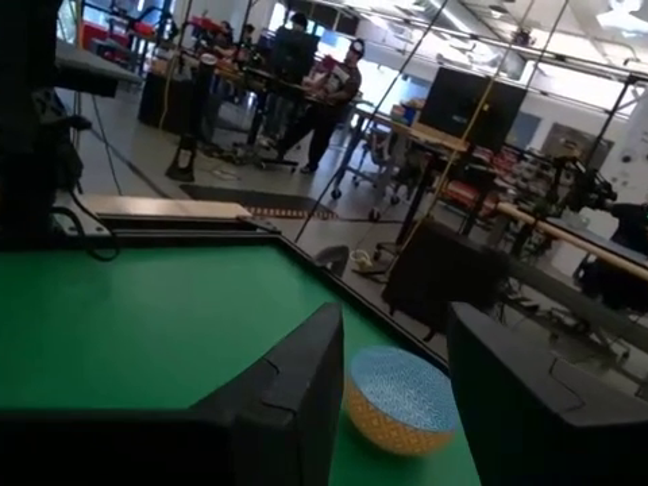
Operator: Farther one, point (278, 299) or the speckled bowl at (400, 397)?
Robot: Point (278, 299)
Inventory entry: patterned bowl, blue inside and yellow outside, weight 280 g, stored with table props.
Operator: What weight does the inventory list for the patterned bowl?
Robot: 280 g
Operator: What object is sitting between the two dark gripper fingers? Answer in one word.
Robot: Bowl
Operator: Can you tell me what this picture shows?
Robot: A tilted view from a robot gripper shows a patterned bowl on a green tabletop, with people and equipment in a busy workshop or lab behind it.
Operator: Find the distance between point (245, 251) and the camera. In inches, please. Round it. Spell it out.
Robot: Twenty-seven inches
Operator: For this image, is point (361, 396) less than 6.1 inches away from the camera?
Robot: No
Operator: What is the distance between the camera and point (617, 362) (inches)? Round it. Spell it out.
Robot: One hundred nine inches
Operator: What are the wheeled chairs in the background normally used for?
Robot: They are used for sitting at a desk or workbench and rolling around easily.
